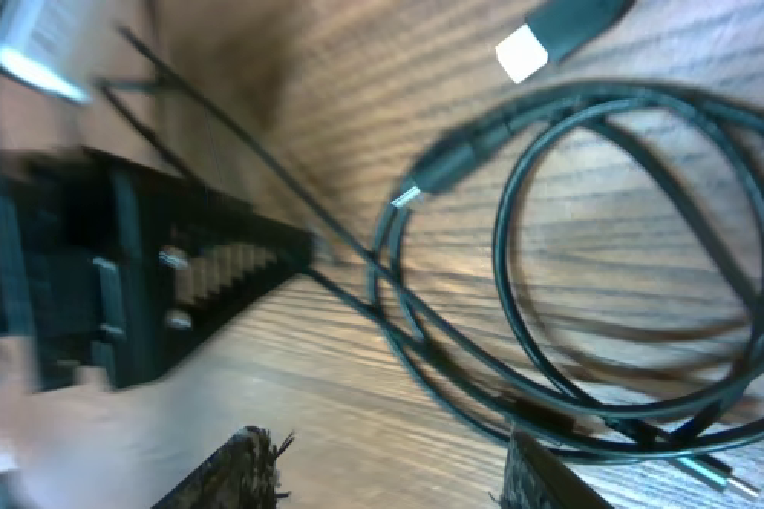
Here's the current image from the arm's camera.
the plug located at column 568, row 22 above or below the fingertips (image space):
above
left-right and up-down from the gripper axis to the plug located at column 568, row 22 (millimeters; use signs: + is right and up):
(50, 78)
